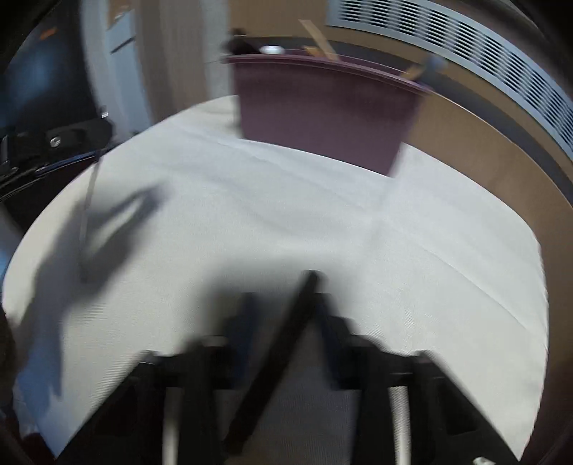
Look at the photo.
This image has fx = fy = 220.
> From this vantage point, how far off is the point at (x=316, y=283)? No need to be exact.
133 millimetres
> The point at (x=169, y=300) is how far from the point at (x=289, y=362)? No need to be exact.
81 millimetres
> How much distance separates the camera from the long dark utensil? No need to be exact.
112 millimetres
